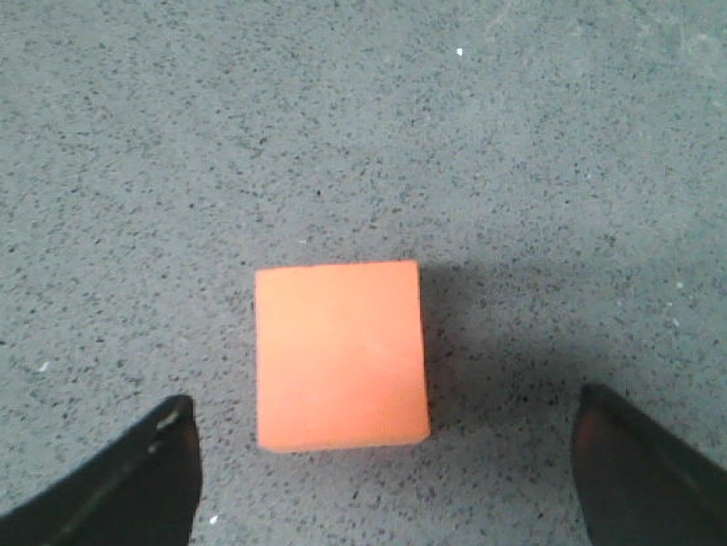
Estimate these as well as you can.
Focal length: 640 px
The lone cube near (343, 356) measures 58 millimeters across.
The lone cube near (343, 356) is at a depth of 225 millimeters.
